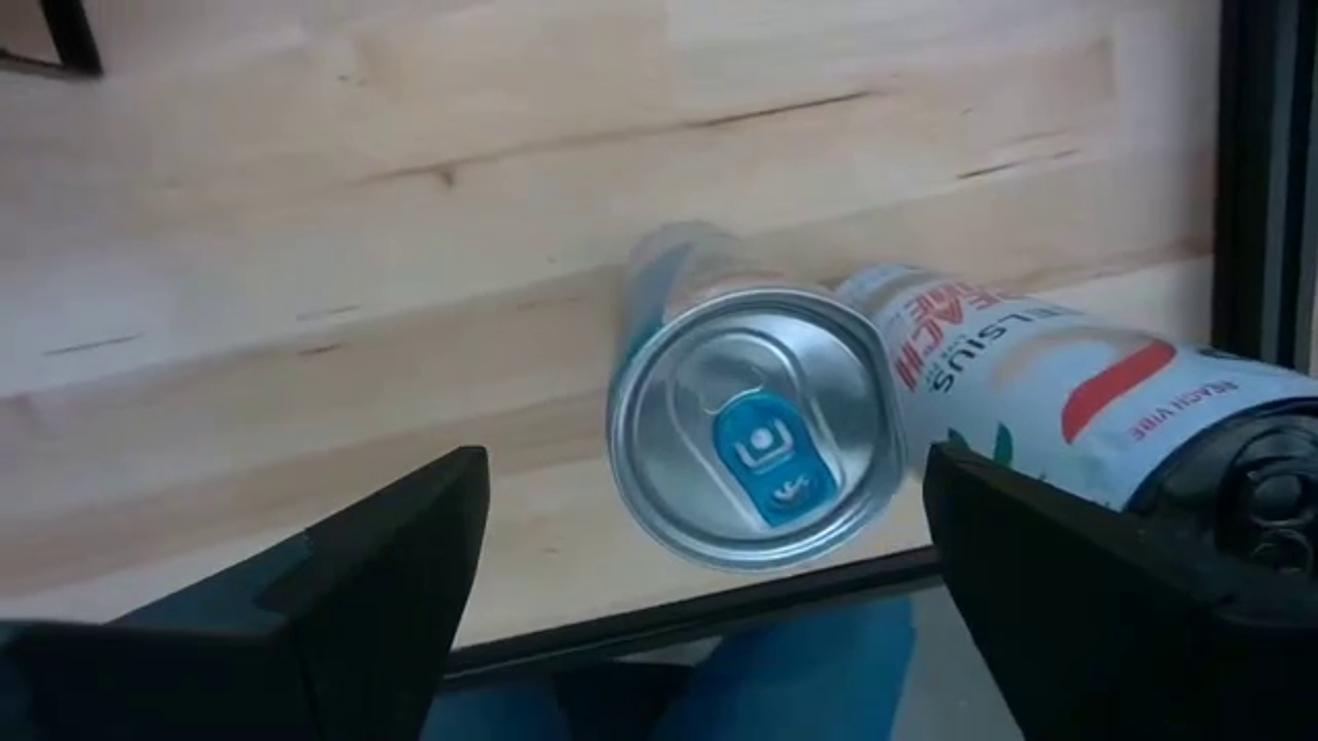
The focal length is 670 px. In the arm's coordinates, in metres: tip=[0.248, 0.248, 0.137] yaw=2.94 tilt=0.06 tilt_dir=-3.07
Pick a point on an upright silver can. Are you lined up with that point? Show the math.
Upright silver can: at (760, 420)
Where the gripper would land: (711, 455)
Offset right in the image: about 0.009 m
Offset up in the image: about 0.007 m
Image right, in the arm's axes = (cos(yaw), sin(yaw)) = (cos(2.94), sin(2.94)) = (-0.980, 0.200)
Image up, in the arm's axes = (-sin(yaw), cos(yaw)) = (-0.200, -0.980)
Move = offset right * image right + offset up * image up = 0.009 * (-0.980, 0.200) + 0.007 * (-0.200, -0.980) = (-0.010, -0.005) m
New position = tip + move = (0.248, 0.248) + (-0.010, -0.005) = (0.238, 0.243) m
Distance to move = sqrt((-0.010)^2 + (-0.005)^2) = 0.011 m
Lined up (within 0.02 m)? 0.011 < 0.02, so yes
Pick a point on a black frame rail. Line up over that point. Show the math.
Black frame rail: at (1257, 167)
Where the gripper would land: (711, 455)
Offset right in the image: about 0.207 m
Offset up in the image: about 0.044 m
Image right, in the arm's axes = (cos(yaw), sin(yaw)) = (cos(2.94), sin(2.94)) = (-0.980, 0.200)
Image up, in the arm's axes = (-sin(yaw), cos(yaw)) = (-0.200, -0.980)
Move = offset right * image right + offset up * image up = 0.207 * (-0.980, 0.200) + 0.044 * (-0.200, -0.980) = (-0.212, -0.002) m
New position = tip + move = (0.248, 0.248) + (-0.212, -0.002) = (0.036, 0.246) m
Distance to move = sqrt((-0.212)^2 + (-0.002)^2) = 0.212 m
Lined up to begin with (within 0.02 m)? 0.212 >= 0.02, so no
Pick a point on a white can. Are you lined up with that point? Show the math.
White can: at (1030, 381)
Where the gripper would land: (711, 455)
Offset right in the image: about 0.069 m
Offset up in the image: about 0.006 m
Image right, in the arm's axes = (cos(yaw), sin(yaw)) = (cos(2.94), sin(2.94)) = (-0.980, 0.200)
Image up, in the arm's axes = (-sin(yaw), cos(yaw)) = (-0.200, -0.980)
Move = offset right * image right + offset up * image up = 0.069 * (-0.980, 0.200) + 0.006 * (-0.200, -0.980) = (-0.069, 0.008) m
New position = tip + move = (0.248, 0.248) + (-0.069, 0.008) = (0.179, 0.256) m
Distance to move = sqrt((-0.069)^2 + 0.008^2) = 0.069 m
Lined up (within 0.02 m)? 0.069 >= 0.02, so no
